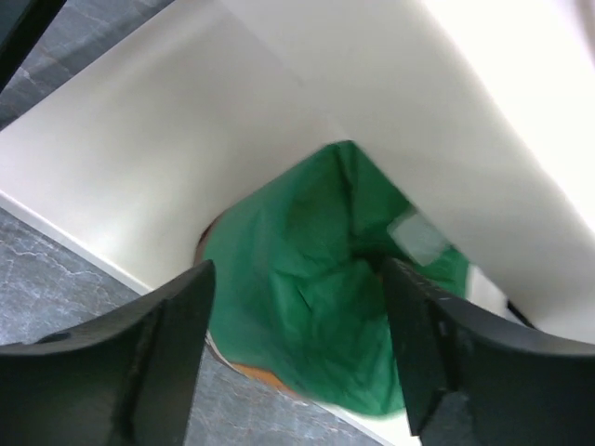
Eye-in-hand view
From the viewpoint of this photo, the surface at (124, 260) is 21 centimeters away.
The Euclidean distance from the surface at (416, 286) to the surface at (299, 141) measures 21 centimeters.
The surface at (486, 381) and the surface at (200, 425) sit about 22 centimeters from each other.
